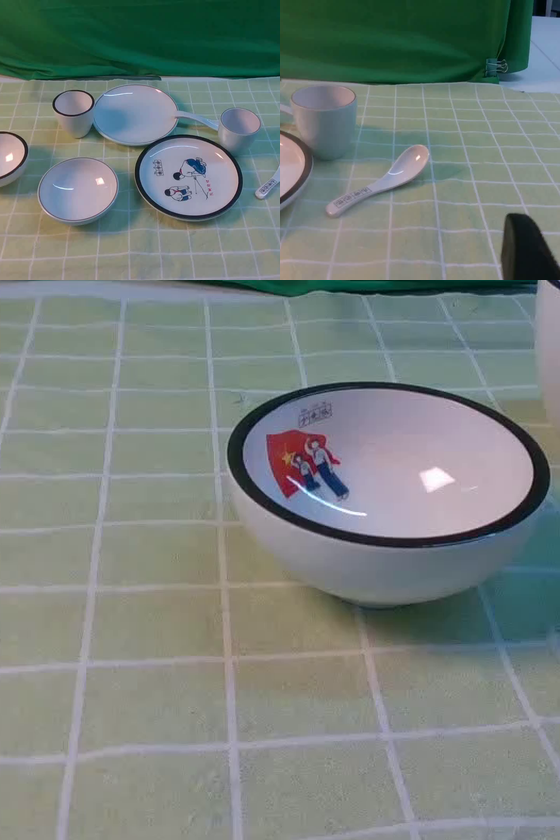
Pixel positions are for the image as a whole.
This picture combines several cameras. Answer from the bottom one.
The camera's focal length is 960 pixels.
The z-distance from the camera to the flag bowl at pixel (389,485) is 37.9 centimetres.
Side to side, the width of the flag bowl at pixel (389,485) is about 10.3 centimetres.
